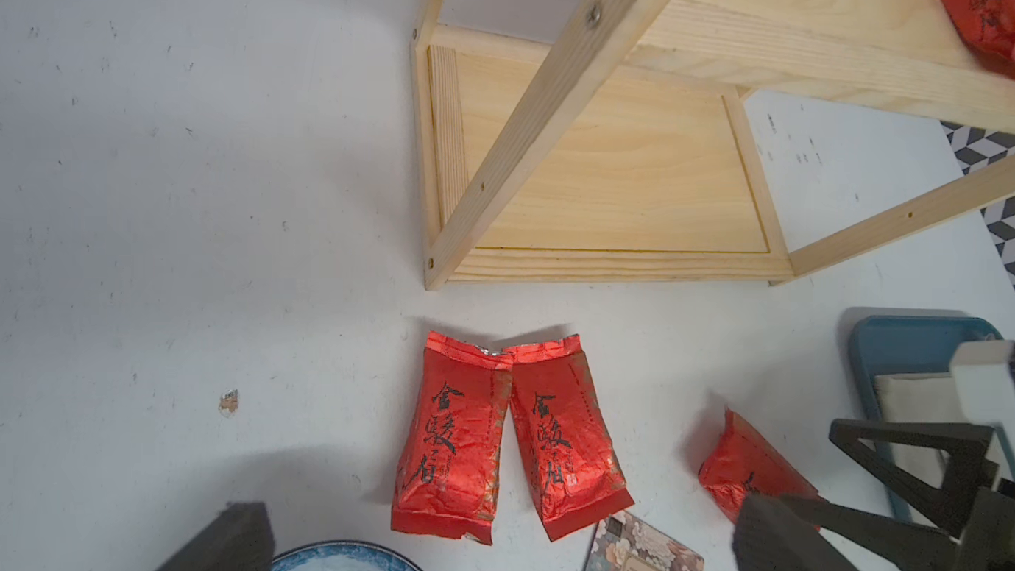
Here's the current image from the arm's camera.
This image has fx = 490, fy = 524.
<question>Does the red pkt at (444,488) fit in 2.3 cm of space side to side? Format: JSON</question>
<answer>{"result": false}</answer>
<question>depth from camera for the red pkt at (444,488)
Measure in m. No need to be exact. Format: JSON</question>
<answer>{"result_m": 0.26}</answer>
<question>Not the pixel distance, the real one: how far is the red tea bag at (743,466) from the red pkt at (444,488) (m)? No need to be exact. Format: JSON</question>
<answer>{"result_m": 0.21}</answer>
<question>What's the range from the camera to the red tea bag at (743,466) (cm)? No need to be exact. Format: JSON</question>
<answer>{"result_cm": 33}</answer>
